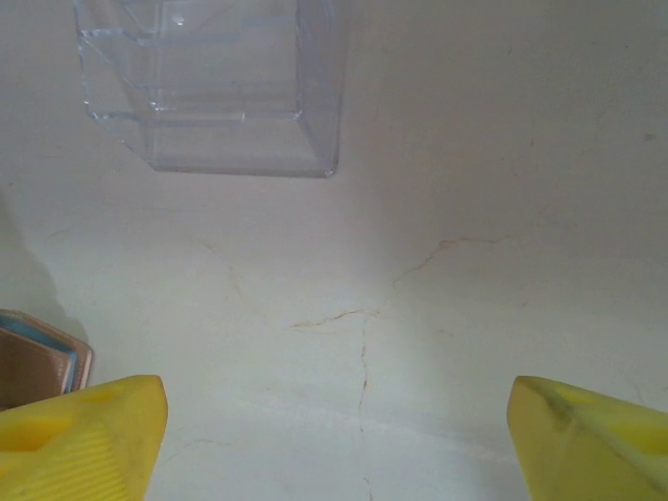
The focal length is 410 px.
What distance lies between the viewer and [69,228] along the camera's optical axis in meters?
0.244

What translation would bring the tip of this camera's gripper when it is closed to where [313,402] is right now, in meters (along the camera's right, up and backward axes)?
(-0.010, -0.042, -0.109)

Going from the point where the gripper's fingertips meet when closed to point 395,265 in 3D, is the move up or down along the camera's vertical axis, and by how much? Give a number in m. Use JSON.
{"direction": "up", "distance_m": 0.027}

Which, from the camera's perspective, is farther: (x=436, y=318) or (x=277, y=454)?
(x=277, y=454)

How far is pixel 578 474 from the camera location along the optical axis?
0.069 meters

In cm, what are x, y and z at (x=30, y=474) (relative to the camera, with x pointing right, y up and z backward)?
(-4.1, -3.1, -5.6)

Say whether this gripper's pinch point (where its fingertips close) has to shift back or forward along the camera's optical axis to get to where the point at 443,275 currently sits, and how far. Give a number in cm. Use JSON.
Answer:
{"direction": "forward", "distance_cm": 8.8}

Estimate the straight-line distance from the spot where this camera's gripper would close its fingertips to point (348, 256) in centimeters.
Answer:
10.5

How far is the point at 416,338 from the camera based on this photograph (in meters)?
0.187

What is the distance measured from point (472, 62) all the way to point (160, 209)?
0.565 ft

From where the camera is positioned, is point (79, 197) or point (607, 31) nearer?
point (607, 31)

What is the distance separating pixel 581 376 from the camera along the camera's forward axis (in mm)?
167

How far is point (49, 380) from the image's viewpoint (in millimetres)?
238

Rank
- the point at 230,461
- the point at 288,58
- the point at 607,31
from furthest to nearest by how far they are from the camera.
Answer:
the point at 230,461 → the point at 288,58 → the point at 607,31

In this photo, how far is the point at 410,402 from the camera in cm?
18.9

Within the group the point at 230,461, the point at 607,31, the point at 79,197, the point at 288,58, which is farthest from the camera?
the point at 79,197

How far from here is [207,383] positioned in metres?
0.221

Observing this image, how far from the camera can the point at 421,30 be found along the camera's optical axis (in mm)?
180

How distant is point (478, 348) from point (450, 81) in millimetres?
117

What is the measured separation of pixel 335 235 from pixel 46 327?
0.641 feet

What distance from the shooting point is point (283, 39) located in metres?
0.199

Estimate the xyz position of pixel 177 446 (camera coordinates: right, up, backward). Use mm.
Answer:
(-87, -110, -229)

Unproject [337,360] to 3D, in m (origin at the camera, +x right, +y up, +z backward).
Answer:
(0.003, -0.053, -0.199)

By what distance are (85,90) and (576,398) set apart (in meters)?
0.275

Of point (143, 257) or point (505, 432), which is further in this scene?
point (143, 257)

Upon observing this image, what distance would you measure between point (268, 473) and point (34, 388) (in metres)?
0.149

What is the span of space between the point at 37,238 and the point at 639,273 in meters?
0.318
